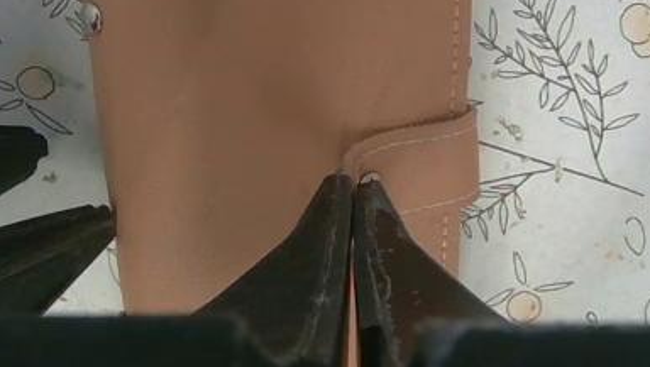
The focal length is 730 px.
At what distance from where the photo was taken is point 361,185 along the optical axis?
153mm

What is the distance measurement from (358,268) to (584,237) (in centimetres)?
10.4

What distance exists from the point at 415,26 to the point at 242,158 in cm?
4.6

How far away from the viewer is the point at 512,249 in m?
0.19

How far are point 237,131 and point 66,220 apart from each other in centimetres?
3.8

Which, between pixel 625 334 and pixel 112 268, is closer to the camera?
pixel 625 334

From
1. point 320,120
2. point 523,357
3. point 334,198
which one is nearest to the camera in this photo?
point 523,357

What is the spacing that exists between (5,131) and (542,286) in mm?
134

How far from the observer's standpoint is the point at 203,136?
156 millimetres

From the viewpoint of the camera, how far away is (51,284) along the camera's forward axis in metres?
0.15

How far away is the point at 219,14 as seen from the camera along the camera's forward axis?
0.483 ft

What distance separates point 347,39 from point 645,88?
0.249ft

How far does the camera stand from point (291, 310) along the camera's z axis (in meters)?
0.08

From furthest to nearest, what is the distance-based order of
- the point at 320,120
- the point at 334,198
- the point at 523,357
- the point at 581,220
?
the point at 581,220
the point at 320,120
the point at 334,198
the point at 523,357

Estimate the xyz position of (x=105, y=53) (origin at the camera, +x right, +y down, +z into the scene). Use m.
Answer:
(-0.046, -0.027, 0.153)

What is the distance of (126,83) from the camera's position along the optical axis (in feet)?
0.51

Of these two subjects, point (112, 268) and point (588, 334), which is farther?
point (112, 268)

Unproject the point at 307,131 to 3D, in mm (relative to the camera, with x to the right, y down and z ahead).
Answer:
(-4, -11, 156)

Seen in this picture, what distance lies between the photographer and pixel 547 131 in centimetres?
17.5

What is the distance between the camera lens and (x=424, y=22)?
0.15 metres

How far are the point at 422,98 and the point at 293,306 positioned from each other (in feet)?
0.27

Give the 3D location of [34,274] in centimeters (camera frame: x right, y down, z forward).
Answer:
(-5.5, 1.7, 14.4)

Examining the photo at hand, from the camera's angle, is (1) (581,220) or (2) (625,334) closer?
(2) (625,334)
